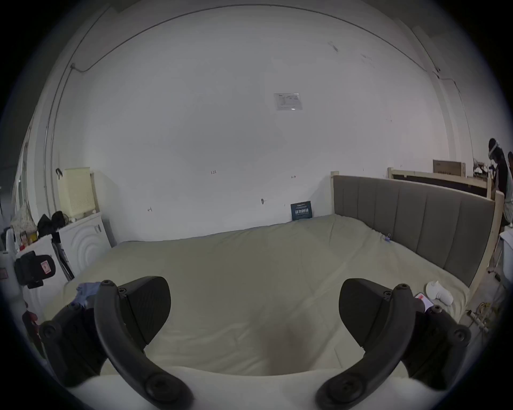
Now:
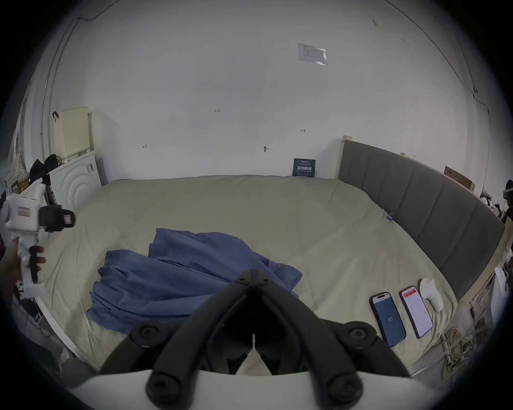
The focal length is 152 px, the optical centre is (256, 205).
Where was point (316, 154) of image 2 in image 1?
[309, 195]
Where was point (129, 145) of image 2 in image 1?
[134, 208]
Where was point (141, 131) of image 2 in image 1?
[144, 195]
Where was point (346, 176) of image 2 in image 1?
[341, 209]
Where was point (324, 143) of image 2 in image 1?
[315, 183]
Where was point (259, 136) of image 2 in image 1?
[255, 190]
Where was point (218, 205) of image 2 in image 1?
[229, 263]
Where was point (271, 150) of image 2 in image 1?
[268, 200]
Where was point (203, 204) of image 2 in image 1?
[216, 264]
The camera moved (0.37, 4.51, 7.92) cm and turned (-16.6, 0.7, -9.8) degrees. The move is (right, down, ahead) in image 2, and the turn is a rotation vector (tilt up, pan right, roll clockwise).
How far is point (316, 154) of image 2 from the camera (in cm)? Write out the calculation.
Same point in image 1: (309, 195)
Lens distortion: small
With the camera's turn undone = (309, 195) rotated by (16.6, -0.7, 9.8) degrees = (315, 159)
Disparity in y = 159 - 154 = 5 px, too small to triangulate
Estimated depth ≈ 106.8 cm
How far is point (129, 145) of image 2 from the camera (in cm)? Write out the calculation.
Same point in image 1: (134, 208)
Lens distortion: too large to triangulate
Estimated depth ≈ 94.5 cm
